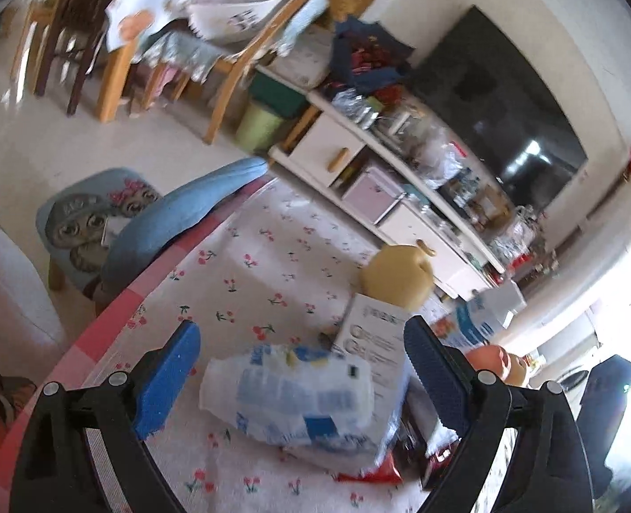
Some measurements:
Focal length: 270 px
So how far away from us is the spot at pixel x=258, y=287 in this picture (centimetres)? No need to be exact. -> 22 cm
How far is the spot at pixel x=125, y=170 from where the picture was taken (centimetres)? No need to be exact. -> 43 cm
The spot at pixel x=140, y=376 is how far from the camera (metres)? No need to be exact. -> 0.07 m
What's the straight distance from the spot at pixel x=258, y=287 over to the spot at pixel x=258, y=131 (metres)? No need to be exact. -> 1.23 m
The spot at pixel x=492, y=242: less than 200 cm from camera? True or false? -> true
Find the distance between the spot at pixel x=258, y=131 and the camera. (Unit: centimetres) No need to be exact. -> 123 cm
